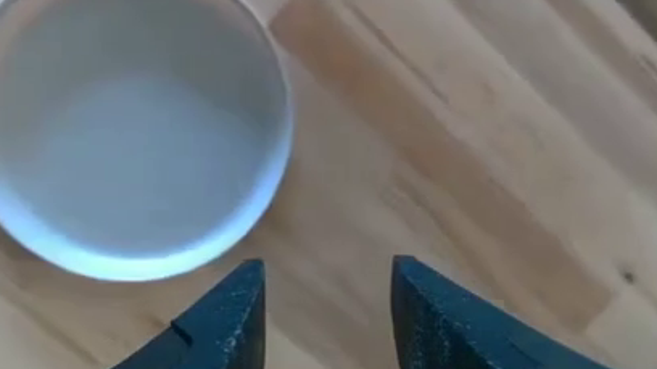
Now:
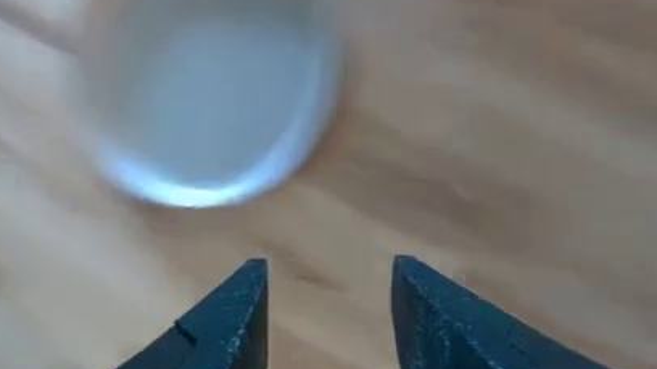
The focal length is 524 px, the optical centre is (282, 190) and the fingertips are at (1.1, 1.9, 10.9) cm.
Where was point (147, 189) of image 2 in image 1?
[42, 243]
